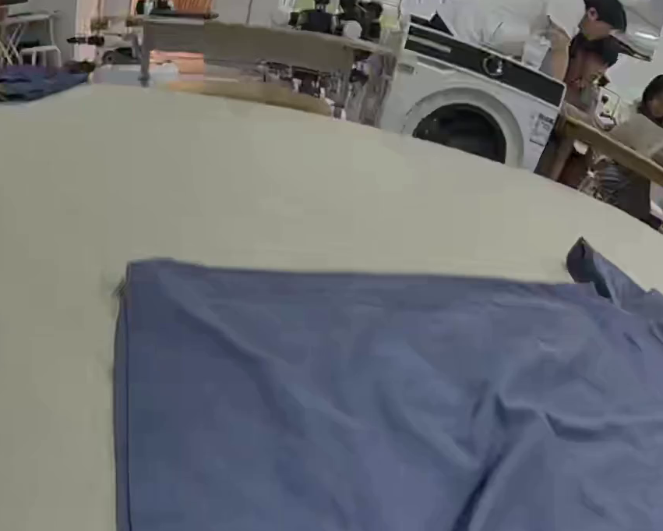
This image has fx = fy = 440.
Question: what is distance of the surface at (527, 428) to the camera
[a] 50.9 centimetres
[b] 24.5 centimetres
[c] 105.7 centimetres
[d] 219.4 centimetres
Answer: [b] 24.5 centimetres

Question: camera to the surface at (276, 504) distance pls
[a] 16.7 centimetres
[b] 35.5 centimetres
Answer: [a] 16.7 centimetres

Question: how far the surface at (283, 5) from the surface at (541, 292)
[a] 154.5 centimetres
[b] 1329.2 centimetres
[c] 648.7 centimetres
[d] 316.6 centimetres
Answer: [c] 648.7 centimetres

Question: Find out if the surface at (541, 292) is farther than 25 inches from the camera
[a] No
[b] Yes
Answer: [a] No

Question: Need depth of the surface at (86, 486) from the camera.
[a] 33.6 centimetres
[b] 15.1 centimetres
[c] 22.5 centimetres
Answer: [b] 15.1 centimetres

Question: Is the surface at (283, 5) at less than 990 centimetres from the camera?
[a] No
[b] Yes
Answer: [b] Yes

